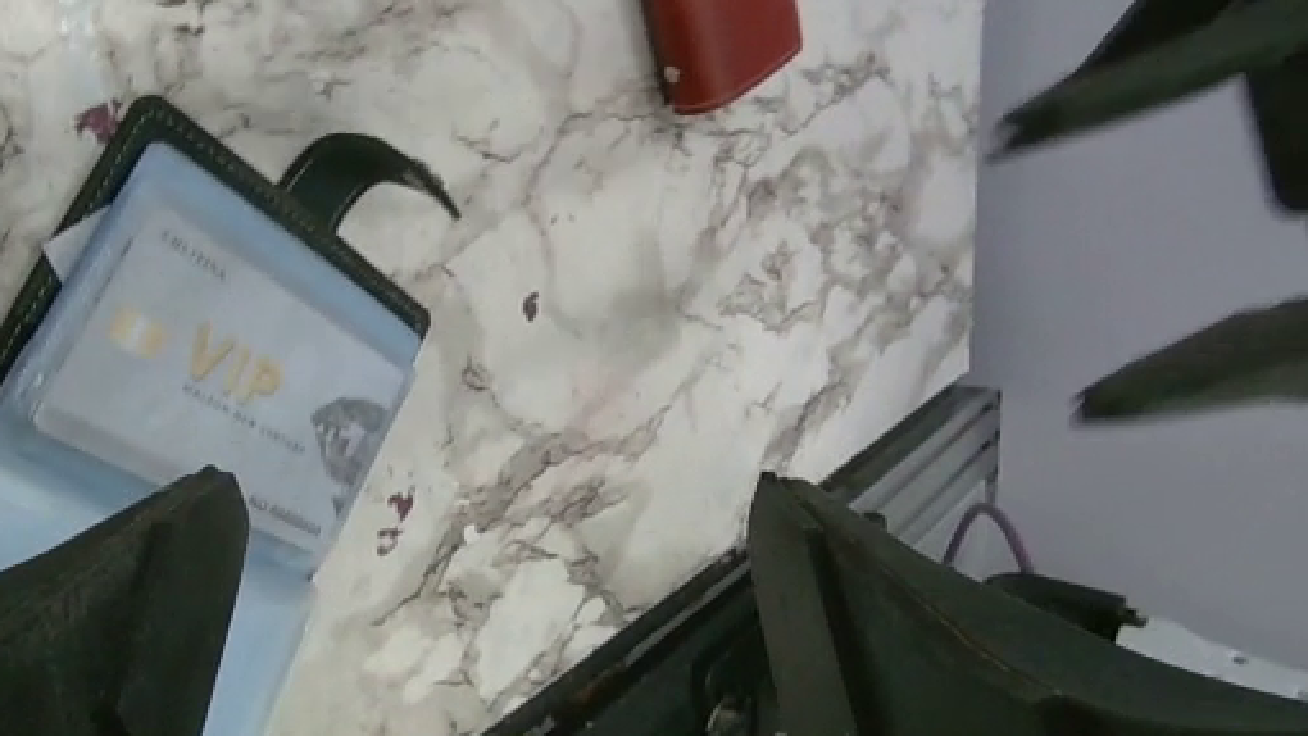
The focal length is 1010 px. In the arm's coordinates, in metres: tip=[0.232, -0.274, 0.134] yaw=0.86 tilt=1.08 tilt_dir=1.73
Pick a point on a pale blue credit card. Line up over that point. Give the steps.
Pale blue credit card: at (226, 373)
Going straight down, the gripper lands at: (124, 417)
Offset right in the image ~ 0.025 m
Offset up in the image ~ 0.007 m
Image right, in the arm's axes = (cos(yaw), sin(yaw)) = (cos(0.86), sin(0.86)) = (0.652, 0.758)
Image up, in the arm's axes = (-sin(yaw), cos(yaw)) = (-0.758, 0.652)
Move = offset right * image right + offset up * image up = 0.025 * (0.652, 0.758) + 0.007 * (-0.758, 0.652) = (0.011, 0.024) m
New position = tip + move = (0.232, -0.274) + (0.011, 0.024) = (0.243, -0.250) m
Length of the move = sqrt(0.011**2 + 0.024**2) = 0.026 m
Already lined up (within 0.02 m)? 0.026 >= 0.02, so no
